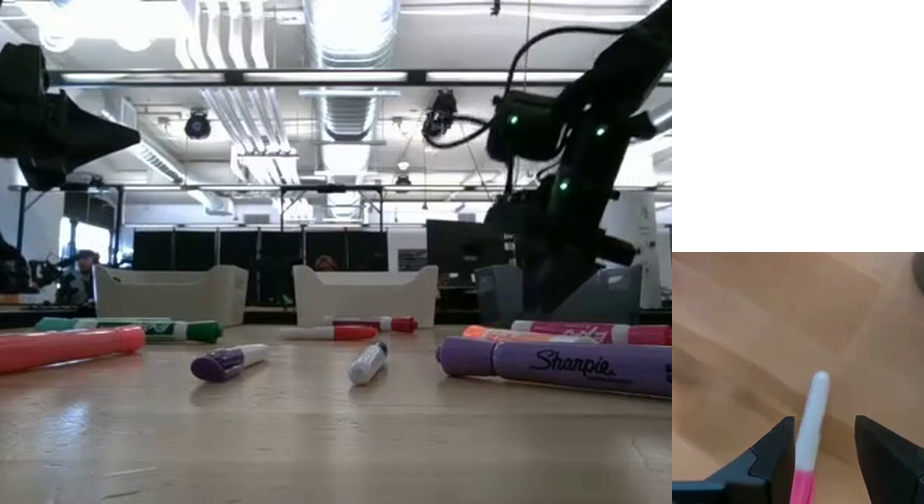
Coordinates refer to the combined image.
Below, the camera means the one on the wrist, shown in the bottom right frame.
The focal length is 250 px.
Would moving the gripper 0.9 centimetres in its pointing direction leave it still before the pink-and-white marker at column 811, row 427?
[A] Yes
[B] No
[A]
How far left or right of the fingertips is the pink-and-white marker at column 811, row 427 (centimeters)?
Left 0.8 centimetres
